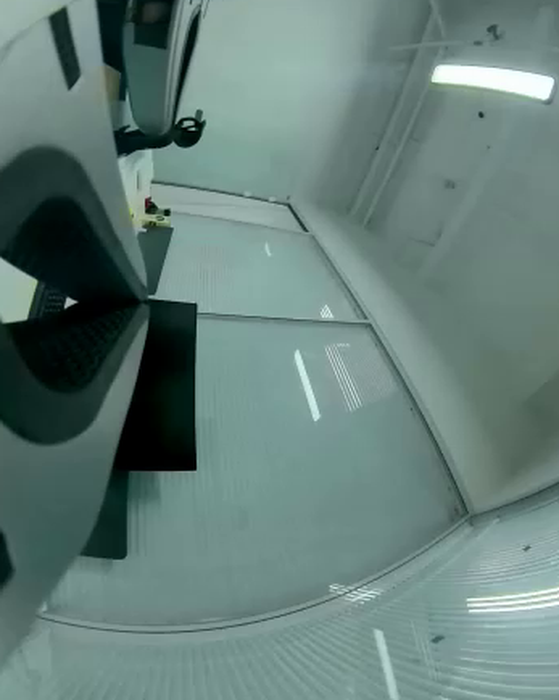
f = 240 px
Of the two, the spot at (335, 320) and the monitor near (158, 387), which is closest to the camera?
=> the monitor near (158, 387)
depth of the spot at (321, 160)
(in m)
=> approx. 2.57 m
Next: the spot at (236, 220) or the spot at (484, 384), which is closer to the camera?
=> the spot at (484, 384)
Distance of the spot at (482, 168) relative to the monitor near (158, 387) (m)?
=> approx. 3.04 m
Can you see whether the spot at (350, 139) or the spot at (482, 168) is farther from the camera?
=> the spot at (350, 139)
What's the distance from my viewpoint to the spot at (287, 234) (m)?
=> approx. 2.17 m
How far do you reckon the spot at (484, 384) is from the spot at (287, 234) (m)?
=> approx. 2.11 m
